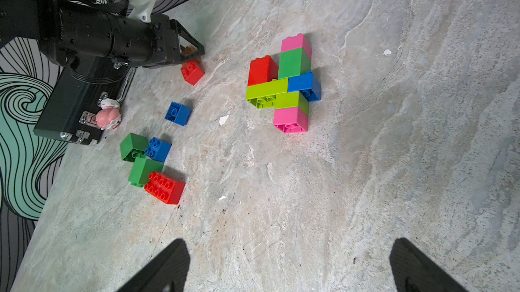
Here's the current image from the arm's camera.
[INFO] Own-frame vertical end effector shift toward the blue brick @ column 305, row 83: up
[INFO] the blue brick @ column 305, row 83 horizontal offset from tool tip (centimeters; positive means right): +2
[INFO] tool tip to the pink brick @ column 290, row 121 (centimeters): 17
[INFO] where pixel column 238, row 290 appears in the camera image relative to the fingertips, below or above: below
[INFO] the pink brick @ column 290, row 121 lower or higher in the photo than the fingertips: higher
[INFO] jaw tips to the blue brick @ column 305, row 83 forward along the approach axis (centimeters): 19
